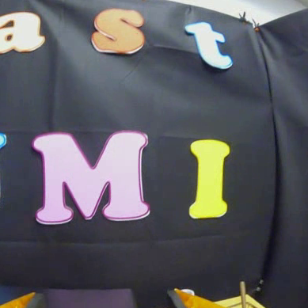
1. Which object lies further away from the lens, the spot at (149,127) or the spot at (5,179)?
The spot at (149,127) is more distant.
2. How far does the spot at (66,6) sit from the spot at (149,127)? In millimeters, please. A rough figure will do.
About 679 millimeters apart.
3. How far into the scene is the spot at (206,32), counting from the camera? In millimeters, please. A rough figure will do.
About 1069 millimeters from the camera.
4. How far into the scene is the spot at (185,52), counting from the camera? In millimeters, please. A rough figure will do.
1000 millimeters, roughly.
